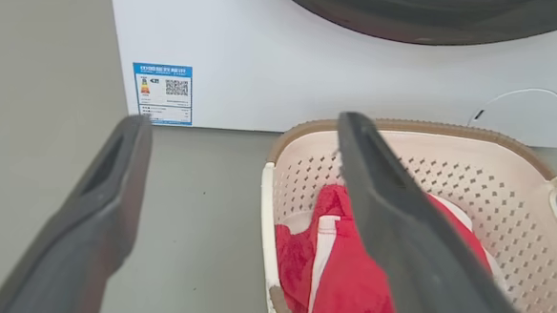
Q1. Which side edge, right or left, would the blue-bordered label @ <162, 80> leave the frame through if it took the longest horizontal path out?
A1. Right.

Q2. Sliding the blue-bordered label @ <162, 80> straight sideways out of the frame, which way is the shorter trip, right or left?
A2. Left.

